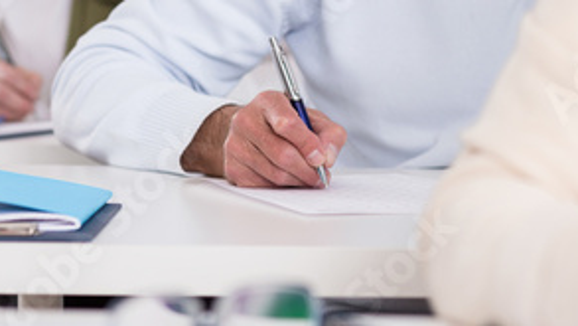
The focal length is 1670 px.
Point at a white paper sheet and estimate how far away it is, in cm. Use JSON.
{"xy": [352, 194], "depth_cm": 137.2}
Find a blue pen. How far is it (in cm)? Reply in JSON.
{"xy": [292, 93], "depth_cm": 147.3}
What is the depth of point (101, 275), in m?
1.13
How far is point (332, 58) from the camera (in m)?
1.72
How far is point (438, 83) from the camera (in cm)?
169.0
